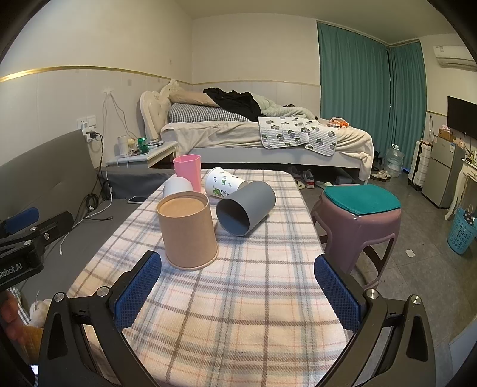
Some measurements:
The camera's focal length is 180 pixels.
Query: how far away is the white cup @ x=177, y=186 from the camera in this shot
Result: 33.8 centimeters.
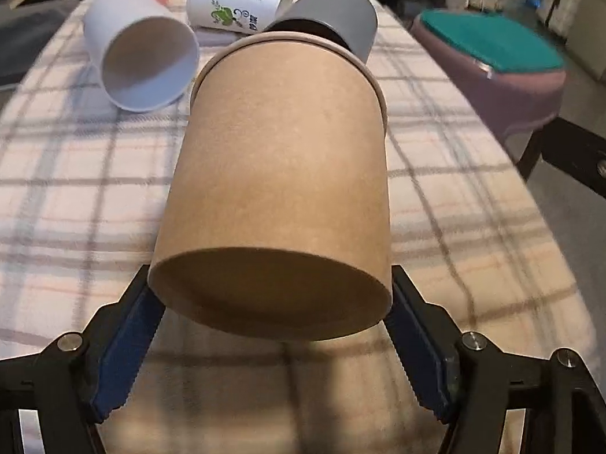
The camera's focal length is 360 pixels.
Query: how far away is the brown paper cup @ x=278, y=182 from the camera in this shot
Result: 8.3 centimeters.
